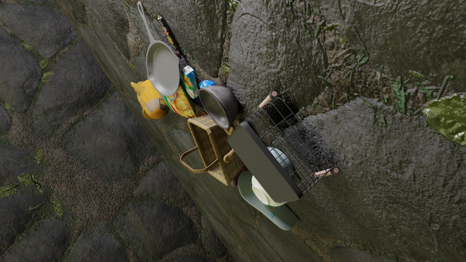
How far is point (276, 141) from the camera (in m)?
0.734
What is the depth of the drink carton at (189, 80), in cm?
116.3
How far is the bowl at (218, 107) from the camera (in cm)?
100.5
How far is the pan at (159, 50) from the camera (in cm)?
116.3
